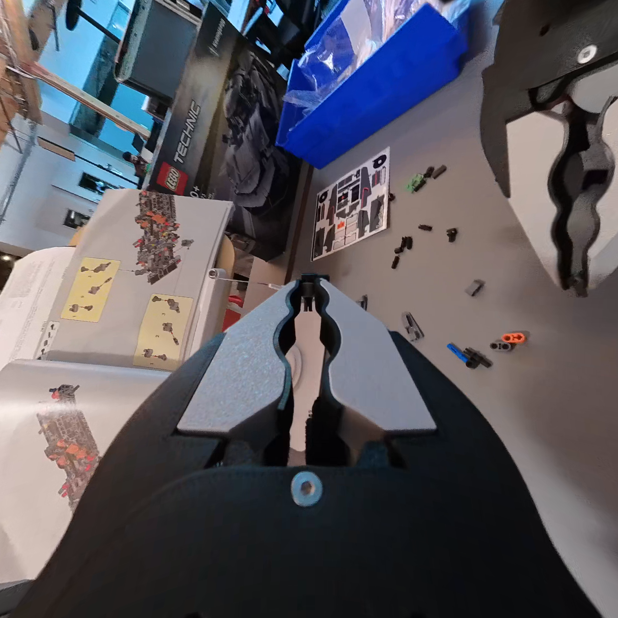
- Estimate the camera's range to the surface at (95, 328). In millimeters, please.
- Approximately 314 mm
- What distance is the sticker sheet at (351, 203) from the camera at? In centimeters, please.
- Approximately 43.4 cm
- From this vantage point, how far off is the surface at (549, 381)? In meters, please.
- Approximately 0.204 m
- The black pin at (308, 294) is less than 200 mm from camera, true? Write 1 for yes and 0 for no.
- 1
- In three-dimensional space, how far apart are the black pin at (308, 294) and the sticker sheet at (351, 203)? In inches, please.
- Approximately 13.8 in
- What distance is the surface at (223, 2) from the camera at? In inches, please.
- Approximately 138.0 in
